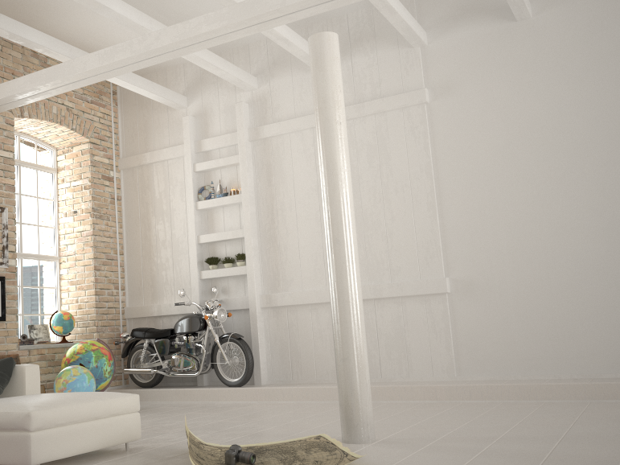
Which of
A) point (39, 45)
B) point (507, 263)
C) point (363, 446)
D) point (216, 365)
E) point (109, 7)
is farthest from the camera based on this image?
point (216, 365)

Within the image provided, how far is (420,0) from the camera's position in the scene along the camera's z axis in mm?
8933

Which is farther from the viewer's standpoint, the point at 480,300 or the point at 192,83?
the point at 192,83

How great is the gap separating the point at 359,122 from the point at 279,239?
1792mm

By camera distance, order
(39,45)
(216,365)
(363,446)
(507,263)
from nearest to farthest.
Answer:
(363,446), (39,45), (507,263), (216,365)

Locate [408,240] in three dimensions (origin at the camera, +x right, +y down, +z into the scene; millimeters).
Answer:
(1131, 98, 8699)

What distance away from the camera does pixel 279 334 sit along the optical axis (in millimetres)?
9259

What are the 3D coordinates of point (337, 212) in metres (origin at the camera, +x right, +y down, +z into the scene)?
(0.20, -0.15, 5.46)

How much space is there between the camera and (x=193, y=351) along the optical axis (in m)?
9.28

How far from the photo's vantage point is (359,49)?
361 inches

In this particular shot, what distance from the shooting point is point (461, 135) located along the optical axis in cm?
858

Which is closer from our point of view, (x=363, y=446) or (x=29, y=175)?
(x=363, y=446)

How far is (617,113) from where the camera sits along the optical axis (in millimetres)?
7958

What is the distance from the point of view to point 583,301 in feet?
26.0

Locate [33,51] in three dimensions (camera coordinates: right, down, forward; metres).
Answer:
(-3.68, -2.42, 9.15)

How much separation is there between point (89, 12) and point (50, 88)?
162 centimetres

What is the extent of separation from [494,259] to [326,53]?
368cm

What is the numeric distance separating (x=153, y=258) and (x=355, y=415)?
5643 mm

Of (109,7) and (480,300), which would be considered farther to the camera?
(480,300)

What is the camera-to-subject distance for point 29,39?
24.2 feet

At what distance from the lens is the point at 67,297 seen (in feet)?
32.4

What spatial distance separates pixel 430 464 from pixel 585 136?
16.1 ft

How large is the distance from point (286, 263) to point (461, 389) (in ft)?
8.93
